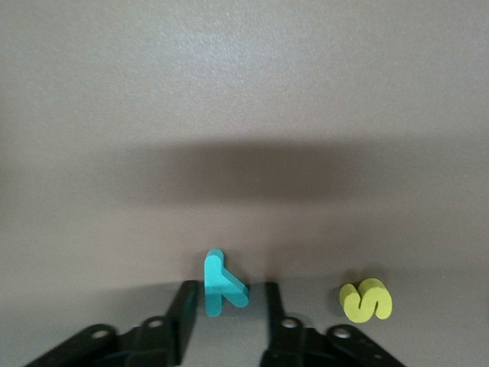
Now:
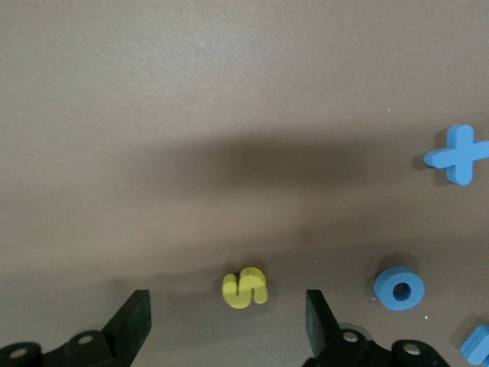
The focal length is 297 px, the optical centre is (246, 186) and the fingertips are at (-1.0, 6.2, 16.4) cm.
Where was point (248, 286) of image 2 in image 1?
[372, 299]
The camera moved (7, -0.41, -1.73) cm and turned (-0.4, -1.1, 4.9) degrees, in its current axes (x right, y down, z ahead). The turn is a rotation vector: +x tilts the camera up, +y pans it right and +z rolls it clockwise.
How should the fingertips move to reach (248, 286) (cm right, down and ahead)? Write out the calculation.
Match in image 1: (372, 299)
Lens distortion: small
Without the rotation = (372, 299) rotated by (0.4, 1.1, -4.9) degrees = (388, 286)
Parallax in x = 388 - 248 = 140 px
Pixels from centre = 388 - 246 = 142 px
Depth = (focal length * move right - pixels from centre * move ahead) / parallax = (297 * 7 - 142 * (-1.73)) / 140 = (2079 - (-245.66)) / 140 = 2324.66 / 140 = 16.6 cm
Right of the camera = (x - centre x) * depth / focal length = (248 - 246) * 16.6 / 297 = 0.1 cm
Down from the camera = (y - centre y) * depth / focal length = (286 - 186) * 16.6 / 297 = 5.6 cm
From the fingertips = (right, down, depth) - fingertips = (0.1, 5.6, 16.6) - (-1.0, 6.2, 16.4) = (1.1, -0.6, 0.2) cm
Would the fingertips close on that exact spot? yes
